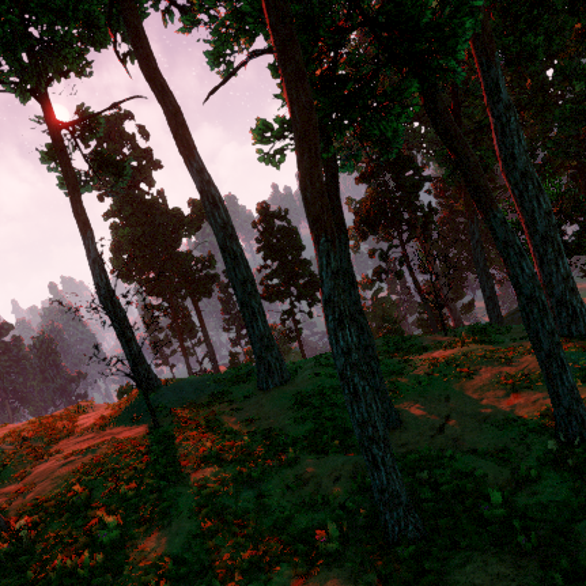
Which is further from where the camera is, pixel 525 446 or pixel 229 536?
pixel 525 446

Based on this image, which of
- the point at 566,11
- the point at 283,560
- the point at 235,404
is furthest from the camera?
the point at 566,11

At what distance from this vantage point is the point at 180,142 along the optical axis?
61.0 feet

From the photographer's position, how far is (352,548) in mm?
8598

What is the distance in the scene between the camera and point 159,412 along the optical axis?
1881 cm

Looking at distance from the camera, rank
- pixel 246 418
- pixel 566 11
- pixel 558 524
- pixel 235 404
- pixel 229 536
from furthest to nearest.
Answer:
pixel 566 11 → pixel 235 404 → pixel 246 418 → pixel 229 536 → pixel 558 524

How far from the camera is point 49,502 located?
39.9 feet

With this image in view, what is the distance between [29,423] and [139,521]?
41.2 ft

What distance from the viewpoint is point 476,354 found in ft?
55.2

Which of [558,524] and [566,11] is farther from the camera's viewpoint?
[566,11]

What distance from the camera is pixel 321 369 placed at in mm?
19807

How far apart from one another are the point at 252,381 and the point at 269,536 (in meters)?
11.6

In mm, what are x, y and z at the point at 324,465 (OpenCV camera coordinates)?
(839, 4630, 11333)

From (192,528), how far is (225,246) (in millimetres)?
11340

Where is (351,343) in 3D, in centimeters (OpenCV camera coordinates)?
(108, 95, 798)

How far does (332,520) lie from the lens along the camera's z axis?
9.45m

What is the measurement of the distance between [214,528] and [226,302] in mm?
68109

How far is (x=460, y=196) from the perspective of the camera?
64530mm

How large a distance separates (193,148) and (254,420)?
452 inches

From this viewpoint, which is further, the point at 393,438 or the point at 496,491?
the point at 393,438

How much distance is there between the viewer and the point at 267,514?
1016 centimetres

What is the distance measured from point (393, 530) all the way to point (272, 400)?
32.1ft

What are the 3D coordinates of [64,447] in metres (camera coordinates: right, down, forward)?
(-8.99, 6.15, 16.90)
